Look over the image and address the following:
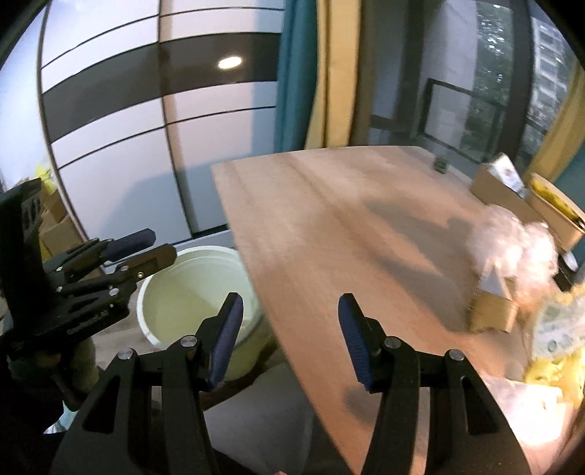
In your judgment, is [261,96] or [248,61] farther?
[261,96]

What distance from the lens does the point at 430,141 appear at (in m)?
1.729

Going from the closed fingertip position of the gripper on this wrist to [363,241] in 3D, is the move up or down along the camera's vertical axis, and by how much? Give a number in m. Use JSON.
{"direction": "up", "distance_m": 0.038}

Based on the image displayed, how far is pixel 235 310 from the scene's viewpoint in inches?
4.05

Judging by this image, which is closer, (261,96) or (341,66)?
(341,66)

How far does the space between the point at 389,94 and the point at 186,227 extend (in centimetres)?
199.8

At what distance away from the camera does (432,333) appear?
0.514 feet

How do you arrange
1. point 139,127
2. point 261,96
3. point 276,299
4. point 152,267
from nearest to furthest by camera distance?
point 152,267 → point 276,299 → point 139,127 → point 261,96

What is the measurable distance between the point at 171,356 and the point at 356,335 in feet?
0.240

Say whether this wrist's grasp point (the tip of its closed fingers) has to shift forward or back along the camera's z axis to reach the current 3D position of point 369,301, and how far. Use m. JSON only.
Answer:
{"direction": "forward", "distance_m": 0.053}

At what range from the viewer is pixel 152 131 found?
2.218 feet

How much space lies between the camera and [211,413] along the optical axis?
25.4cm

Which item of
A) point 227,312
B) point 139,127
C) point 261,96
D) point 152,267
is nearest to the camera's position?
point 227,312

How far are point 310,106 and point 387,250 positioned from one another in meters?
0.616

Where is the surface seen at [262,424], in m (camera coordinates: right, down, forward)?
(-0.042, 0.260, 0.244)

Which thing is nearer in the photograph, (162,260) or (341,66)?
(162,260)

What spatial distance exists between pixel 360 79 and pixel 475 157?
1621mm

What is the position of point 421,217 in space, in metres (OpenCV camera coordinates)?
(0.183, -0.036, 0.280)

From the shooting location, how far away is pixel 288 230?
0.802 ft

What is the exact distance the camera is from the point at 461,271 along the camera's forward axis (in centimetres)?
20.8

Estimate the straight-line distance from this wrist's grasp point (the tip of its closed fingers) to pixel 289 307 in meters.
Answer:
0.050

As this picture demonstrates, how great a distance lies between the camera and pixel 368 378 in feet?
0.215

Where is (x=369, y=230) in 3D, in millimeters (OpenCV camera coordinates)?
(91, -15, 252)

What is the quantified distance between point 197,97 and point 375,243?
0.870 meters

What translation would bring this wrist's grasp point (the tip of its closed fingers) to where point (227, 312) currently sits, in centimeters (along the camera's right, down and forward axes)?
(-3.0, -0.5, -3.3)

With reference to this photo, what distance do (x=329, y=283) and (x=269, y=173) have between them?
0.218 m

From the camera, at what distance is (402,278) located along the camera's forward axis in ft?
0.659
